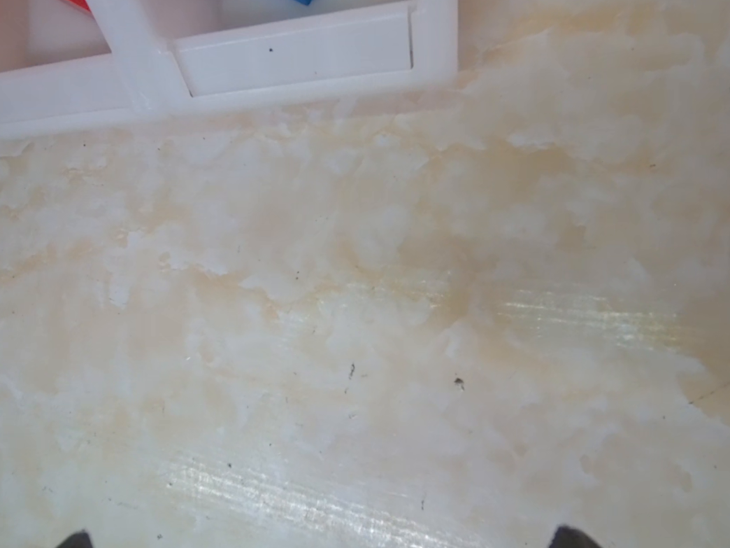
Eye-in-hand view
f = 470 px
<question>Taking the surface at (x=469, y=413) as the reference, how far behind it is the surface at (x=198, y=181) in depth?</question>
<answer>31 mm</answer>
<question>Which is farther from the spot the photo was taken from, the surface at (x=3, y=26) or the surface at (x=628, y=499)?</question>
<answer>The surface at (x=3, y=26)</answer>
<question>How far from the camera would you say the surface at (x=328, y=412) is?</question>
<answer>209 mm</answer>
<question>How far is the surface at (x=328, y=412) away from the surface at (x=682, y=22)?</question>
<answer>196 mm</answer>
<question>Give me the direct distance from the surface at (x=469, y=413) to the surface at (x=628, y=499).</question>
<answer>62 mm</answer>
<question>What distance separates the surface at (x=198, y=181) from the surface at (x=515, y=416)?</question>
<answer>175 mm</answer>
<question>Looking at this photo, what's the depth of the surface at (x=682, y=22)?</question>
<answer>187 mm</answer>
